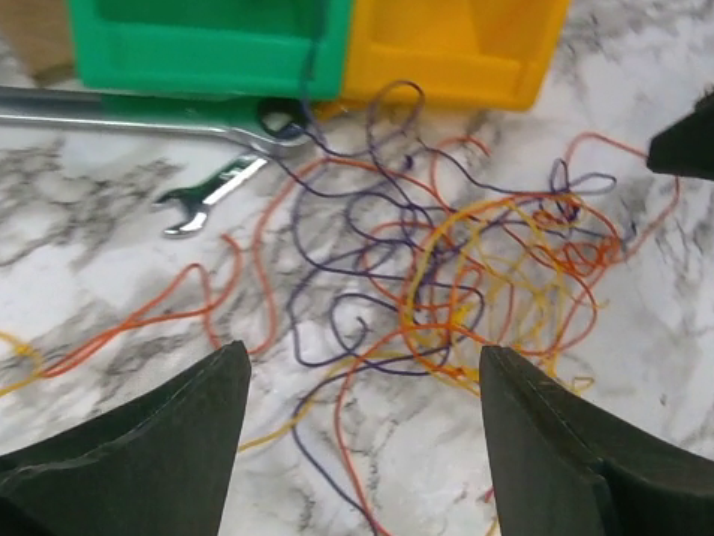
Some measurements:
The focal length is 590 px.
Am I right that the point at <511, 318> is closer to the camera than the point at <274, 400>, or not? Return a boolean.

False

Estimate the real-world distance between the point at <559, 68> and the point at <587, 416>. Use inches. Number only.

14.5

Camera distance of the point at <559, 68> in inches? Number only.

16.0

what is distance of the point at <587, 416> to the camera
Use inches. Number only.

3.7

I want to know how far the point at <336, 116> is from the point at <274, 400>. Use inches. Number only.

6.5

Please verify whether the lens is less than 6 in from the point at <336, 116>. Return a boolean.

False

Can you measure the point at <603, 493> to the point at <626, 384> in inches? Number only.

11.7

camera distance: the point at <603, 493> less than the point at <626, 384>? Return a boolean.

True

